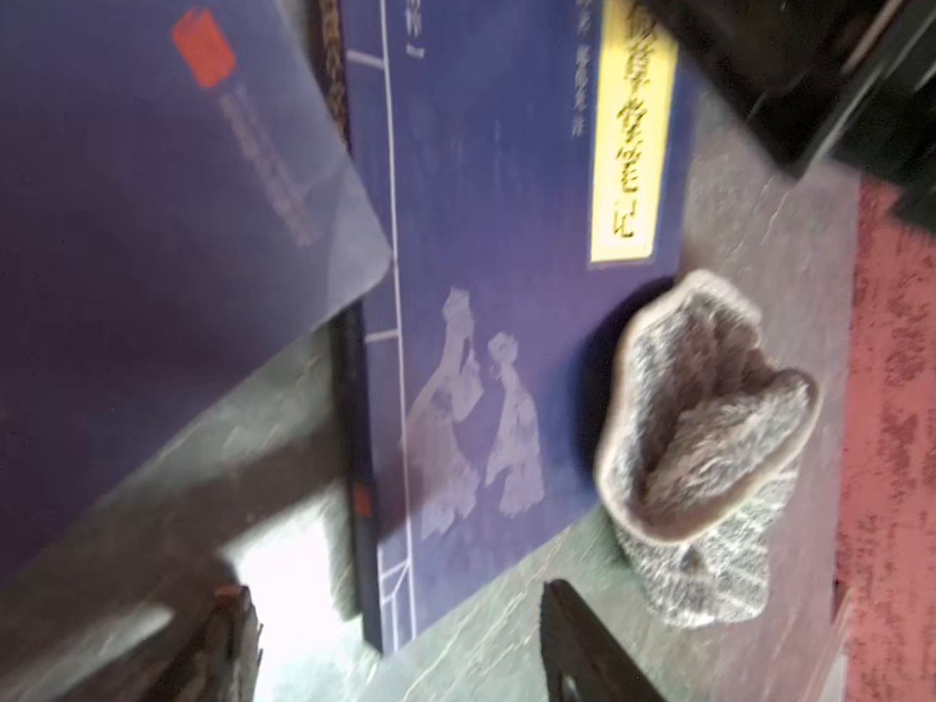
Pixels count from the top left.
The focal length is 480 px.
If this image were displayed normally, would the long yellow label @ (639, 53) show up on the right or left half?
Answer: right
Starting from the middle of the photo, should the arm slide left or right to touch the grey cloth @ (709, 426)?
Answer: right
